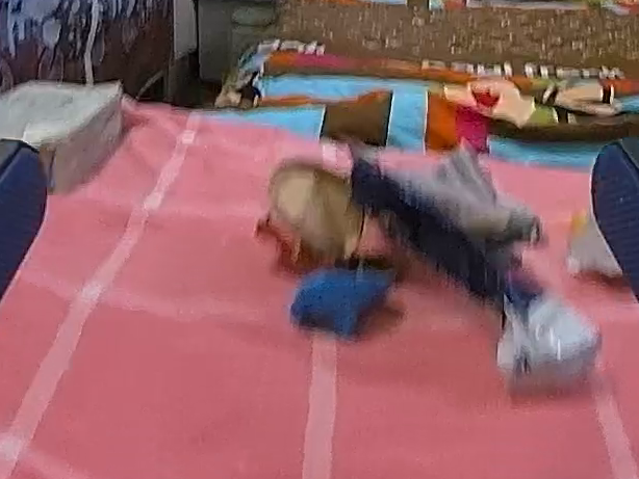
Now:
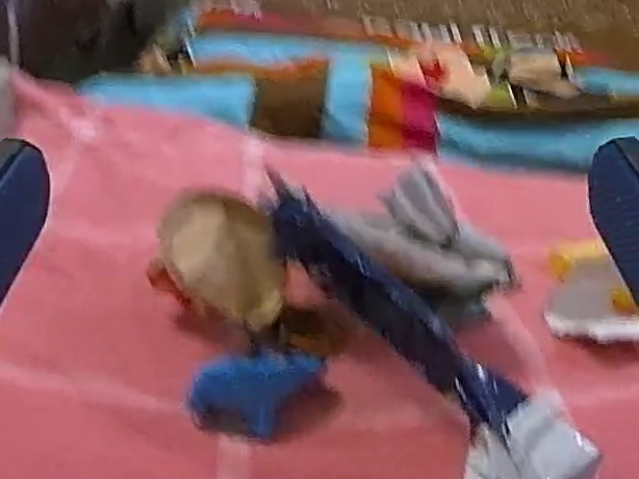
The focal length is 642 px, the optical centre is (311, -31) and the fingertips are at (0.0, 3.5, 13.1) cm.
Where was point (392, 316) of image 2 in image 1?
[443, 244]
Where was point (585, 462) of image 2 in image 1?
[588, 344]
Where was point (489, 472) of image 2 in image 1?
[514, 350]
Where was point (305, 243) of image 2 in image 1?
[376, 194]
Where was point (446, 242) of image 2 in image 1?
[485, 198]
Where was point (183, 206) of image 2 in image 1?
[284, 170]
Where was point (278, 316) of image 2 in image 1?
[355, 253]
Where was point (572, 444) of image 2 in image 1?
[578, 328]
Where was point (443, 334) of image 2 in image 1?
[478, 250]
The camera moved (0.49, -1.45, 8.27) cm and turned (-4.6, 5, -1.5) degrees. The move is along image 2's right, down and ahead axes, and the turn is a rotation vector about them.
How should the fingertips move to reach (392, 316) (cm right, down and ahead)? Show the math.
Same point in image 1: (443, 244)
Lens distortion: too large to triangulate
Depth ≈ 18.0 cm
Right of the camera ≈ 2.6 cm
Down from the camera ≈ 11.0 cm
From the fingertips = (right, down, depth) - fingertips = (2.6, 11.0, 18.0) - (0.0, 3.5, 13.1) = (2.6, 7.5, 4.9) cm
Would the fingertips close on that exact spot? no
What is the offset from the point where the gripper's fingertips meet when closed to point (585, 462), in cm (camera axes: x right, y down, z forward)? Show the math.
Same point in image 1: (588, 344)
Lens distortion: too large to triangulate
Depth ≈ 12.7 cm
Right of the camera ≈ 7.7 cm
Down from the camera ≈ 13.9 cm
From the fingertips = (right, down, depth) - fingertips = (7.7, 13.9, 12.7) - (0.0, 3.5, 13.1) = (7.7, 10.4, -0.4) cm
Would the fingertips close on that exact spot? no
